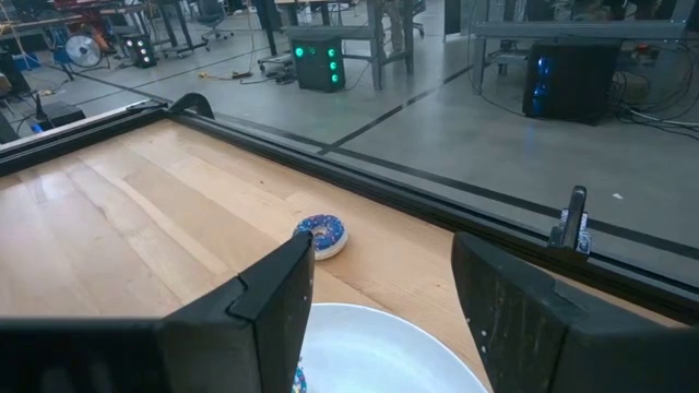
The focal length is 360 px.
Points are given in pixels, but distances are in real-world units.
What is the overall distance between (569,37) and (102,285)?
299.1 centimetres

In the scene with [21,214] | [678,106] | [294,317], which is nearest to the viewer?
[294,317]

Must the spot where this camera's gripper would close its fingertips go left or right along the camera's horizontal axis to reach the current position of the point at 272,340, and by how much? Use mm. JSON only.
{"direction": "left", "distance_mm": 26}

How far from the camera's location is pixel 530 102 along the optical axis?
248.4cm

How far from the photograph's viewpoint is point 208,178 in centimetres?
45.8

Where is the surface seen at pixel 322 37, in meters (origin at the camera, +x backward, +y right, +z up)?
(-3.396, -0.251, 1.516)

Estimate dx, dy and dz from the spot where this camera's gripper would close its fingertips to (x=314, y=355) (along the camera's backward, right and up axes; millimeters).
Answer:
(-102, -31, -77)

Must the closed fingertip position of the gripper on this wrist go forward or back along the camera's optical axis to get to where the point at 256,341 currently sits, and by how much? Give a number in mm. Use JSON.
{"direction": "back", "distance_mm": 47}

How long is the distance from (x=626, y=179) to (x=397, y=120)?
149.1 cm

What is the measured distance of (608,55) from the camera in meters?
2.16

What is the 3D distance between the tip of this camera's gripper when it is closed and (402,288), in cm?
16.9

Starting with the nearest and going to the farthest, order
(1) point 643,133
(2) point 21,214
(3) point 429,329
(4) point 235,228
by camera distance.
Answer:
(3) point 429,329 → (4) point 235,228 → (2) point 21,214 → (1) point 643,133

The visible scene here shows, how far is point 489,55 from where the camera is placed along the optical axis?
311.8 centimetres

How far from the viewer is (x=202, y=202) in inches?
16.14

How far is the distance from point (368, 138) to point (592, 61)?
149.5cm

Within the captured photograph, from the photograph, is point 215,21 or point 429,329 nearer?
point 429,329

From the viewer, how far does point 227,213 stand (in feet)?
1.26

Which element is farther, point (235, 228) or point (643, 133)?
point (643, 133)

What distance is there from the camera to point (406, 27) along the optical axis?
3.65m

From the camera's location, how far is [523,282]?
73 millimetres

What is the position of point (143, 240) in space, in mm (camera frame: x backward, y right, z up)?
(-360, -210, -46)

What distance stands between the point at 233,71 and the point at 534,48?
11.241 ft

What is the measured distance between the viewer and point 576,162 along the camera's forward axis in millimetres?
1940

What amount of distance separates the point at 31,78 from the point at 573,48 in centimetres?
499.9

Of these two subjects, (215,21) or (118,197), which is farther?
(215,21)

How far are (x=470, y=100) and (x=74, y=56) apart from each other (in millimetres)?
4256

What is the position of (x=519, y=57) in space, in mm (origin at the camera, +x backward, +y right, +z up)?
(-2880, 1396, 1131)
